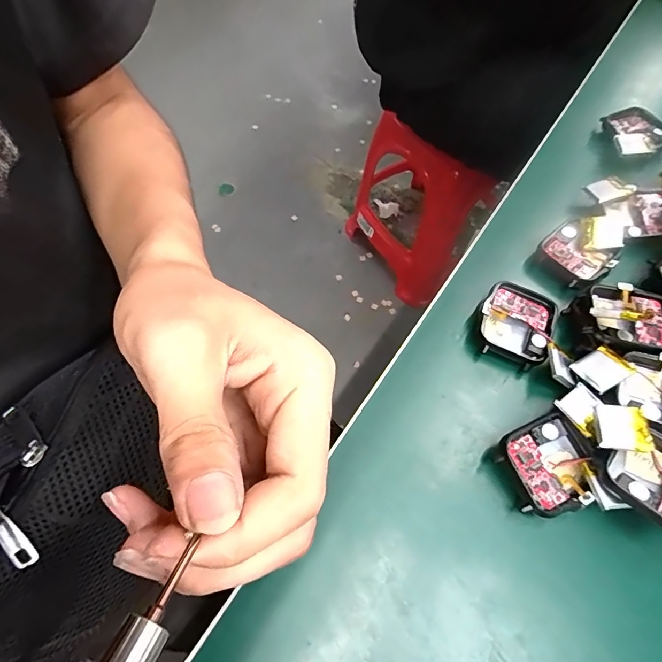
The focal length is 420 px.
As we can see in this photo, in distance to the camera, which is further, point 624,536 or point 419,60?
point 419,60

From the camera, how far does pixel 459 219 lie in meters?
0.811

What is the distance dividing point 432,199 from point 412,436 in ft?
2.406

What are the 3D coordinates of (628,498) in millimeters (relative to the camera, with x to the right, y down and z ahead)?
(120, 68, 168)

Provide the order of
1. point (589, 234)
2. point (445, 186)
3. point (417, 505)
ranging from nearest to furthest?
1. point (417, 505)
2. point (589, 234)
3. point (445, 186)

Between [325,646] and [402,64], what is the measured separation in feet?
2.257

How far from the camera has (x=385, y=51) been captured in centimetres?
62.2

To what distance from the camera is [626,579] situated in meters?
0.173

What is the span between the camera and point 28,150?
237 millimetres

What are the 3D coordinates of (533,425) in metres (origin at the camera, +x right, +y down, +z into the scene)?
(0.094, 0.044, 0.193)

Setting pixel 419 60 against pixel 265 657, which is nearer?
pixel 265 657

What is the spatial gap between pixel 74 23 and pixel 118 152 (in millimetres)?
67

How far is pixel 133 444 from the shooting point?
0.249 m

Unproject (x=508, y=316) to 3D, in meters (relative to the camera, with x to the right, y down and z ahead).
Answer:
(0.096, -0.008, 0.226)

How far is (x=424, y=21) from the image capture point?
52.4cm

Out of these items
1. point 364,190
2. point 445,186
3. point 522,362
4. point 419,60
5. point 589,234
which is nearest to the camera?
point 522,362

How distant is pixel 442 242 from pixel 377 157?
0.251 metres

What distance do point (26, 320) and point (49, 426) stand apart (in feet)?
0.208

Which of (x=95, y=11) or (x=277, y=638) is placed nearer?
(x=277, y=638)

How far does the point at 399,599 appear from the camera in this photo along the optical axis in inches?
6.59

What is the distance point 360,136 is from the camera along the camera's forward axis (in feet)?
4.316

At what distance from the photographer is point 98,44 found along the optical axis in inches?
9.45
